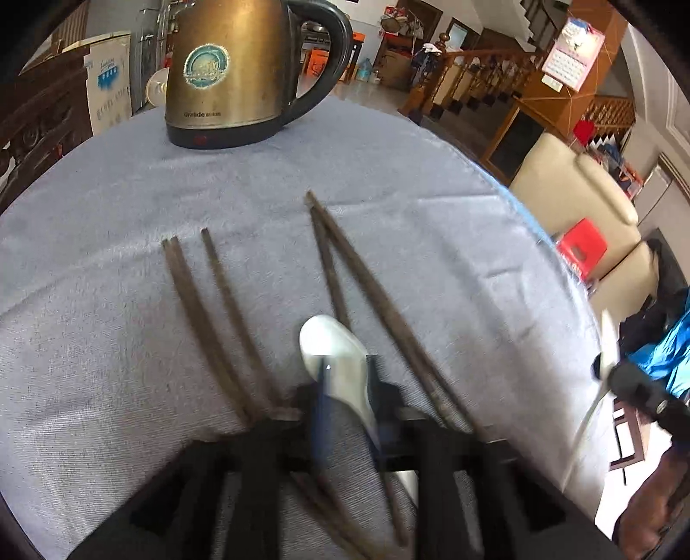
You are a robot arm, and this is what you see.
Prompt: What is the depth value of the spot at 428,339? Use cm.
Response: I'd estimate 18.6 cm.

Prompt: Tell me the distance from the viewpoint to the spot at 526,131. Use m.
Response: Approximately 1.398 m.

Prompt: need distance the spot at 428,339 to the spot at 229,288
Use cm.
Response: I'd say 14.4 cm.

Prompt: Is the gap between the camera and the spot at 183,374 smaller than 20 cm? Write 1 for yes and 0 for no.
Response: 1

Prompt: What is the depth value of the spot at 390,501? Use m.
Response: Roughly 0.118 m from the viewpoint.

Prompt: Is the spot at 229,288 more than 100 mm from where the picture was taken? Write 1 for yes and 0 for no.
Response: 1

